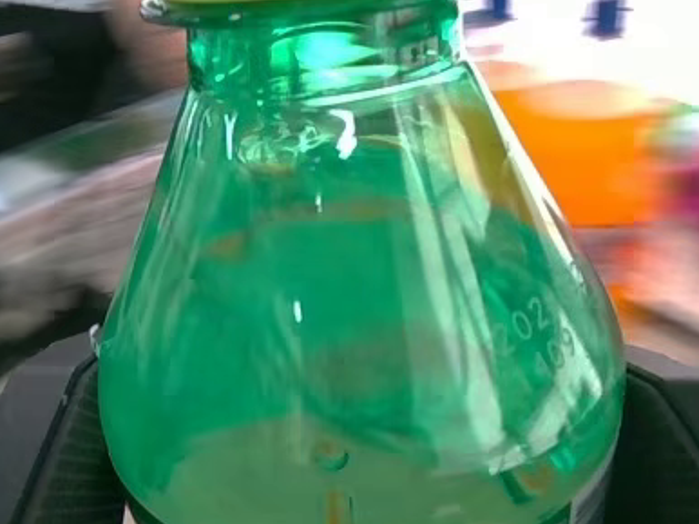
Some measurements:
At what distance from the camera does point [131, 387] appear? 68 millimetres
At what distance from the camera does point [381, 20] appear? 60 millimetres
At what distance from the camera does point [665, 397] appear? 75 millimetres
